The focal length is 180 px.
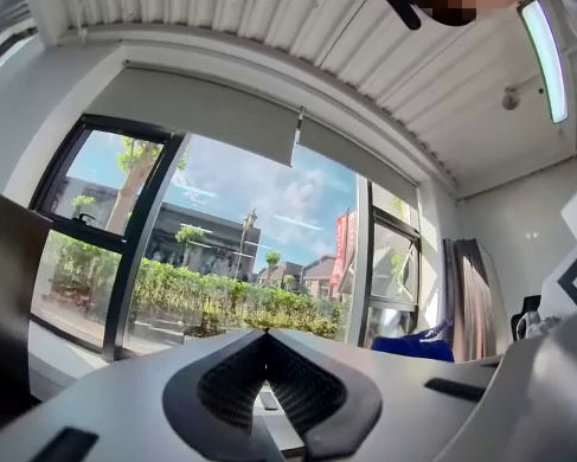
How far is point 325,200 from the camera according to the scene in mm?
1629

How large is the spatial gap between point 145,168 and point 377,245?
2.08 metres

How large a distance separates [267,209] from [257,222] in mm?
132

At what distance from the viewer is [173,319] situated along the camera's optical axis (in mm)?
904

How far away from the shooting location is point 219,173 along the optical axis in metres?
1.25

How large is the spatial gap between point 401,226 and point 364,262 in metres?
0.77

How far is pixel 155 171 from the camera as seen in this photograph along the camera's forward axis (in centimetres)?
93.9

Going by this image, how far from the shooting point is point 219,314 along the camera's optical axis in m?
1.04

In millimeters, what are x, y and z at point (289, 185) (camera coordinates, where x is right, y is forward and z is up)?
(13, 1496, 384)

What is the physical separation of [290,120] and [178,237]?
1312 mm

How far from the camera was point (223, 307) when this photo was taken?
3.483ft

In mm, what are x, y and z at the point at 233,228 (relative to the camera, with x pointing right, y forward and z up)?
(-379, 1214, 23)

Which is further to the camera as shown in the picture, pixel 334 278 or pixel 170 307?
pixel 334 278

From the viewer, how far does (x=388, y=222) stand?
1787 mm

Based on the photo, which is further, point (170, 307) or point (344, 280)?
point (344, 280)

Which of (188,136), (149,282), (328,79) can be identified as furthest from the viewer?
(328,79)

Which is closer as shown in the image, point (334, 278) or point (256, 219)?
point (256, 219)

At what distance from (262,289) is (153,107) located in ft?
5.20

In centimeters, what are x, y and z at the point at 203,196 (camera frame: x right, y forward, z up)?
(-59.2, 116.3, 25.3)

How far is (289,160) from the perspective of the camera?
133.5 centimetres

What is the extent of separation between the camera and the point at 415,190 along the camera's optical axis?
2101mm

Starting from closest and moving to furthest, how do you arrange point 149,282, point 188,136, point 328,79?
1. point 149,282
2. point 188,136
3. point 328,79

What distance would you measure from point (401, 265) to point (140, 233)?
2.35 m
